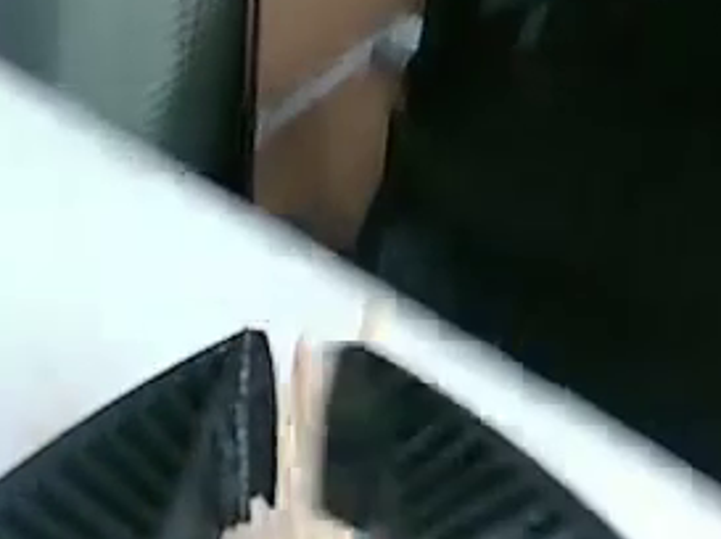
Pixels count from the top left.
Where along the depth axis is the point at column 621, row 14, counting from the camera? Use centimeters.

Estimated at 61.5 centimeters.

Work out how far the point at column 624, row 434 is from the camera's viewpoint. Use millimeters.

816 millimeters, roughly.

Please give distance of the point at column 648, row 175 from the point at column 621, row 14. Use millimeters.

Best guess: 113 millimeters.

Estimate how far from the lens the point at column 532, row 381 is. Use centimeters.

Looks like 84.0 centimeters.

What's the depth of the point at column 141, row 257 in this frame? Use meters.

It's roughly 0.492 meters from the lens.

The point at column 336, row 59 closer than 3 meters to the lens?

Yep.

